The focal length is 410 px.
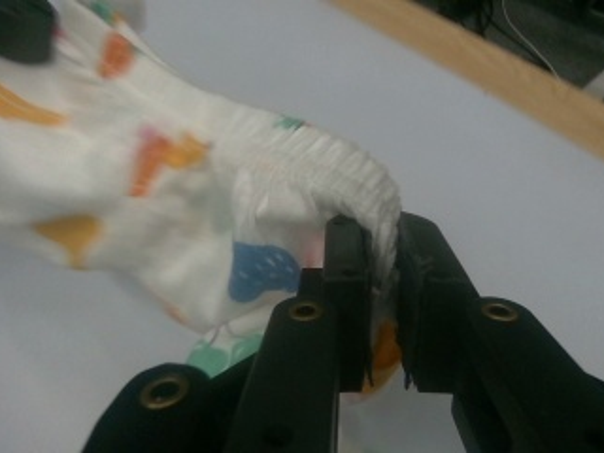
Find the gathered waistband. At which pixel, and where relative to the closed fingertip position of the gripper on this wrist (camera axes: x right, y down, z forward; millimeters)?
(335, 161), offset (-10, -24, -2)

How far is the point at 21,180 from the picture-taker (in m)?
0.154

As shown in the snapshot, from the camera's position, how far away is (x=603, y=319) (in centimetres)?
22.5

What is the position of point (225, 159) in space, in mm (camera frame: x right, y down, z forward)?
(-23, -20, 128)

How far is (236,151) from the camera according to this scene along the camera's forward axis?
12.5cm

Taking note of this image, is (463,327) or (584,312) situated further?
(584,312)

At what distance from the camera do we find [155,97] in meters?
0.148

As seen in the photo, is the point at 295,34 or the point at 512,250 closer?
the point at 512,250

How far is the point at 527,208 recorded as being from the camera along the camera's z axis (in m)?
0.270

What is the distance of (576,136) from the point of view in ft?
1.103

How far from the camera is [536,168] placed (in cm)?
28.9

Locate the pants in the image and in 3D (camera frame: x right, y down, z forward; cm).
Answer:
(127,189), at (-5.9, -1.3, 14.4)

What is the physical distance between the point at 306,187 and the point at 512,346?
6.3 centimetres

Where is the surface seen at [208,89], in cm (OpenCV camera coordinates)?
(-7.5, -11.2, 34.1)

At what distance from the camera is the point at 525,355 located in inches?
2.32

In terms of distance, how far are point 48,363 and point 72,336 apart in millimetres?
16

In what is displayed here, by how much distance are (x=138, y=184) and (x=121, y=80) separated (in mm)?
45

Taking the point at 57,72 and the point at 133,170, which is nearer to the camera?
the point at 133,170

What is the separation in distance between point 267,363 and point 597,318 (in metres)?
0.245
